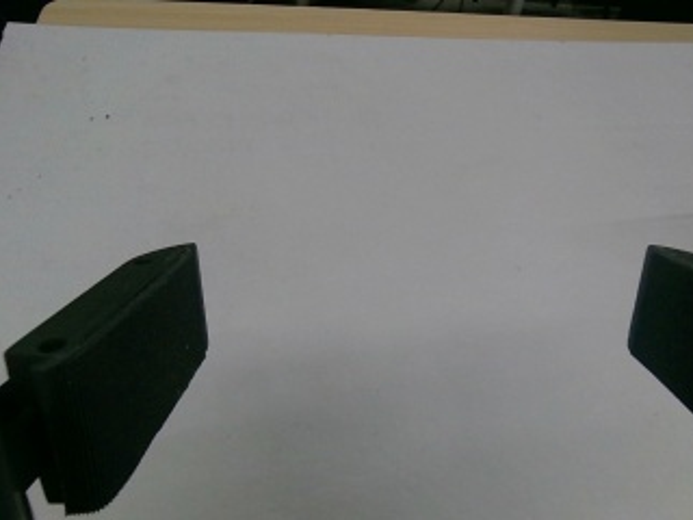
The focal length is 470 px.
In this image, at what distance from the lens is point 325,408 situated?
0.165 m

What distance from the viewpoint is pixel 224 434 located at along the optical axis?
15.7 cm

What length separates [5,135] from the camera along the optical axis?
9.52 inches

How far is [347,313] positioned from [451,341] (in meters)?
0.043

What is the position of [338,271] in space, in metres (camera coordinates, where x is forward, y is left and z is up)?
(0.204, 0.003, -0.005)

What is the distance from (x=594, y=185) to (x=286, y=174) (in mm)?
173

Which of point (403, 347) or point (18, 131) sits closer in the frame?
point (403, 347)

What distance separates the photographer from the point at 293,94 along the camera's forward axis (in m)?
0.288

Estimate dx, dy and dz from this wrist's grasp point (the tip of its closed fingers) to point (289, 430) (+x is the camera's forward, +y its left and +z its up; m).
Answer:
(0.048, 0.039, -0.051)

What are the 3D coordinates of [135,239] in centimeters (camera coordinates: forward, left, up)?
(20.7, 8.9, 0.9)

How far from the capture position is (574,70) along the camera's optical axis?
0.346m

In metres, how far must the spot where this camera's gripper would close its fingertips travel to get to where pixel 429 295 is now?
0.090

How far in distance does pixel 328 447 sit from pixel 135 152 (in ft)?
0.574

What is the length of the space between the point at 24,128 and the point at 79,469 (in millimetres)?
238

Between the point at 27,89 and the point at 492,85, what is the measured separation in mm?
281

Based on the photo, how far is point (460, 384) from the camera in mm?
174

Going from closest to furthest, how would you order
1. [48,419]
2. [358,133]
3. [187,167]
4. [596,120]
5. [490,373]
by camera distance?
[48,419] < [490,373] < [187,167] < [358,133] < [596,120]

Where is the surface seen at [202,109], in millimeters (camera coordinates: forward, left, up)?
(270, 80, 85)

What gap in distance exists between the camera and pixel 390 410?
16.6 centimetres

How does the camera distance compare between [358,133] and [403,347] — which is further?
[358,133]

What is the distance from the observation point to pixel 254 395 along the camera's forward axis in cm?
16.6

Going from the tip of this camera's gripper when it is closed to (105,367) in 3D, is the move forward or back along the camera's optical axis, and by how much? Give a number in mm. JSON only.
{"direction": "back", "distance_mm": 43}

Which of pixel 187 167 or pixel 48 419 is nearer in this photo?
pixel 48 419

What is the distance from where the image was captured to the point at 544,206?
242 millimetres

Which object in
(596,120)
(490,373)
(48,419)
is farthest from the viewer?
(596,120)

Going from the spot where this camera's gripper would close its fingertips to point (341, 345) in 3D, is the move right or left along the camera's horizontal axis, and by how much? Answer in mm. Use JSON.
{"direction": "left", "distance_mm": 22}

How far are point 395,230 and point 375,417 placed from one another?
9.2cm
